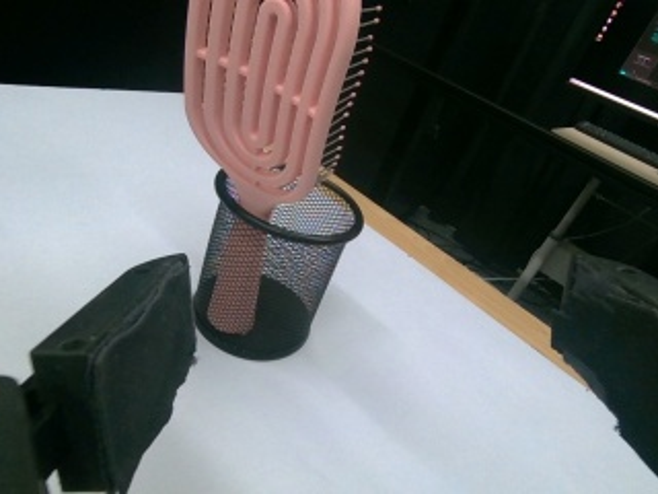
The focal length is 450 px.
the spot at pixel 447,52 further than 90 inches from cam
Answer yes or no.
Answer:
no
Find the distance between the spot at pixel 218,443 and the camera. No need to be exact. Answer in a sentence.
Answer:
From the lens, the spot at pixel 218,443 is about 9 inches away.
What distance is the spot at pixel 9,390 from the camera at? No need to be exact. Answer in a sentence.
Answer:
Seen from the camera, the spot at pixel 9,390 lies at a depth of 2 inches.
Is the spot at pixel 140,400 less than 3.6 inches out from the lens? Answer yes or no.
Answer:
yes
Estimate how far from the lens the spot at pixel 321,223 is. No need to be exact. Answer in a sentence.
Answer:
The camera is separated from the spot at pixel 321,223 by 11 inches.
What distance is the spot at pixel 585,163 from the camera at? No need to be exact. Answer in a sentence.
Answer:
The spot at pixel 585,163 appears at a camera distance of 39 inches.
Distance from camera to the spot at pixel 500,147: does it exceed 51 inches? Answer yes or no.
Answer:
yes
